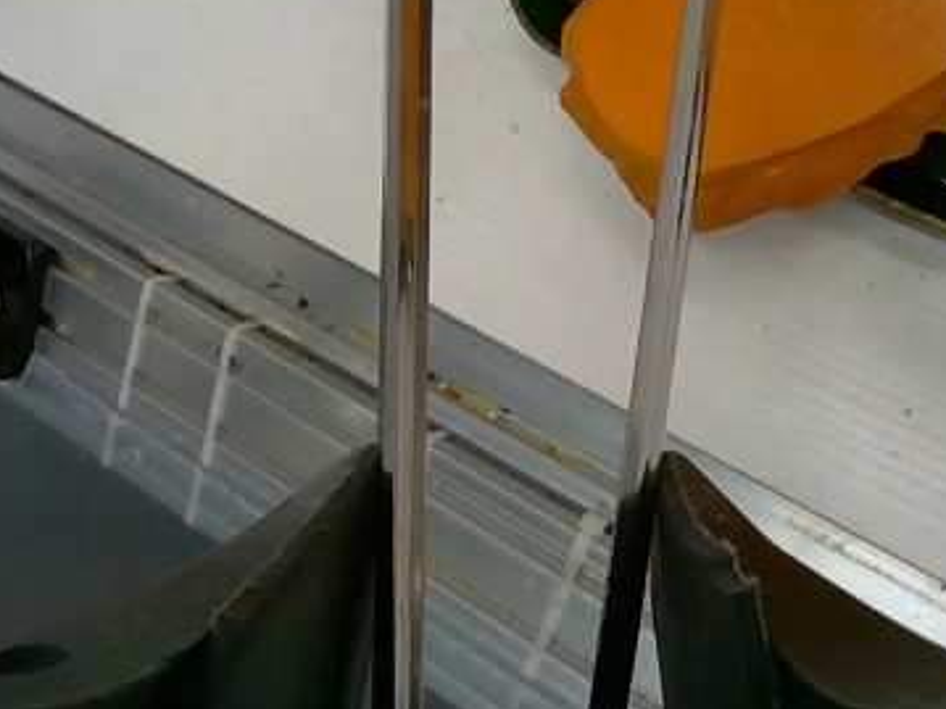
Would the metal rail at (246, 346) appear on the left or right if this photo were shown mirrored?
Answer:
Right.
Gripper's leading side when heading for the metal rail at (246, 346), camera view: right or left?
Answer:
Left.
